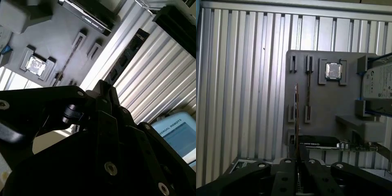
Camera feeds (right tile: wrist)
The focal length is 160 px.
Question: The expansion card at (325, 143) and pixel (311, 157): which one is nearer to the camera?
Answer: the expansion card at (325, 143)

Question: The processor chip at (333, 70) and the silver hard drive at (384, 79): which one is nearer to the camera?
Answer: the silver hard drive

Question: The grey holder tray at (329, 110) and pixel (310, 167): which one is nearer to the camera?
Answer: pixel (310, 167)

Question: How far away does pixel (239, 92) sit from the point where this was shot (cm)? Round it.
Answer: around 36 cm

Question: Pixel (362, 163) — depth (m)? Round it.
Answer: around 0.38 m

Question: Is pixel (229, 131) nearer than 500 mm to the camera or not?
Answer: yep

